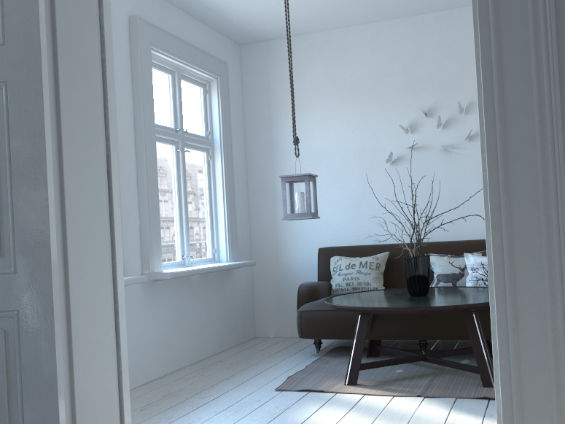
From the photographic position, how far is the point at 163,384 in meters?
4.34

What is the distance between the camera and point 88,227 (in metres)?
2.18

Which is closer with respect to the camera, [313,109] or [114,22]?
[114,22]

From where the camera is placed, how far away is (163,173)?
497 cm

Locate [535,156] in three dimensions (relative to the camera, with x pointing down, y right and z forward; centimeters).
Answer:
(-13, 60, 153)

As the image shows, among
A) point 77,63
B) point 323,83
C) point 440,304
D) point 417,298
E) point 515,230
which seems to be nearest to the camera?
point 515,230

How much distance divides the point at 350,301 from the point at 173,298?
4.53 feet

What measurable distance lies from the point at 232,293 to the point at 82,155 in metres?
3.71

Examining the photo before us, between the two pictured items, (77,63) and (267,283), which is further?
(267,283)

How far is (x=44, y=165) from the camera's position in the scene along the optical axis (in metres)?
2.01

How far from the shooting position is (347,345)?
5.43 m

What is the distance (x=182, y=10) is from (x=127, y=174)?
5.38 feet

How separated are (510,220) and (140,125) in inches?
133

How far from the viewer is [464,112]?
17.9ft

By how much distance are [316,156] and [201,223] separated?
4.17 feet

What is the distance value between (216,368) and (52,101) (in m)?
3.10

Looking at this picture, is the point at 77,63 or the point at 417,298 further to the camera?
the point at 417,298

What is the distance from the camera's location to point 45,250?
2002 mm

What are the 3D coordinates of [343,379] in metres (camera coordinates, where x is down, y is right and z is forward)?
(1.08, 0.39, 4.17)

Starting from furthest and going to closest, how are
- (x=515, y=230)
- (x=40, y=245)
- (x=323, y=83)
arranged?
(x=323, y=83)
(x=40, y=245)
(x=515, y=230)

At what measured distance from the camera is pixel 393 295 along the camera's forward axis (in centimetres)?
444

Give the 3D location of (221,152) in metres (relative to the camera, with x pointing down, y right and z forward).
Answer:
(-0.51, -0.53, 5.65)

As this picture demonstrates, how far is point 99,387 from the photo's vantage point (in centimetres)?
217
